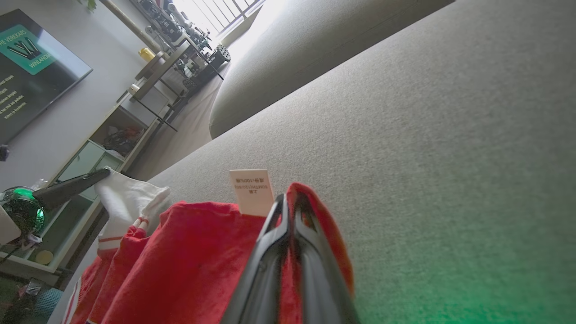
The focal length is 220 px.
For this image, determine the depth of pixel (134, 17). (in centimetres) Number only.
249.1
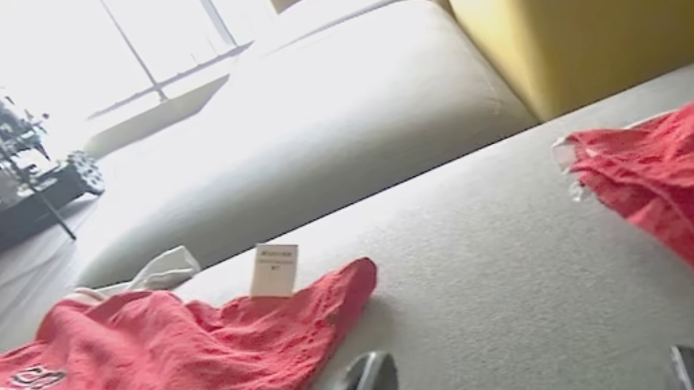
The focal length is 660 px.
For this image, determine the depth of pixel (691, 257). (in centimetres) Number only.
22.2
